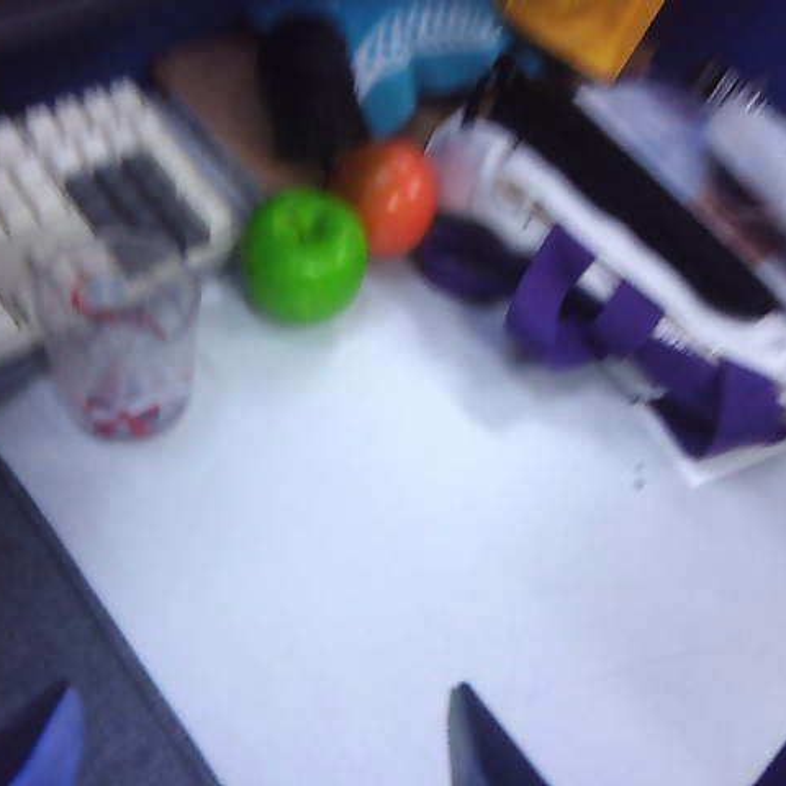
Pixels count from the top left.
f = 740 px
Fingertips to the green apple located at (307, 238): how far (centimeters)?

37.0 centimeters

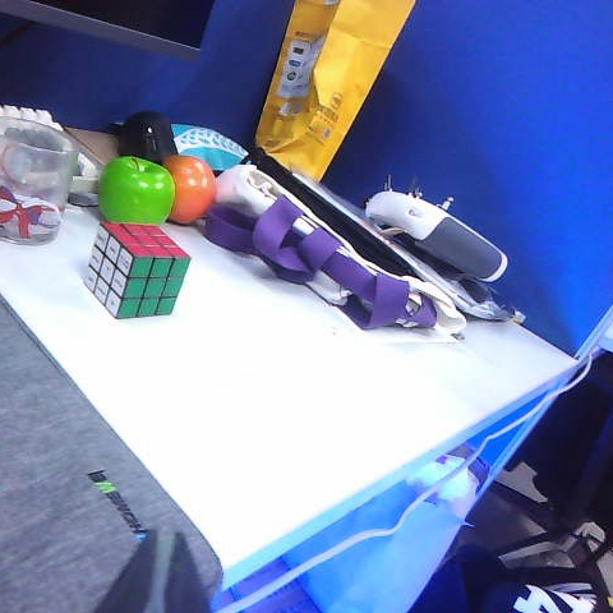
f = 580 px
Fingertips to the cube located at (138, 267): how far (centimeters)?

36.3 centimeters

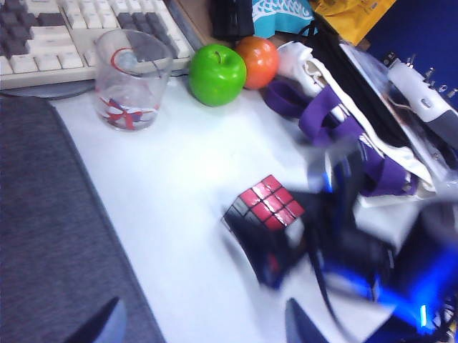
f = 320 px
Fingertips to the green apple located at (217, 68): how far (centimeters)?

37.5 centimeters

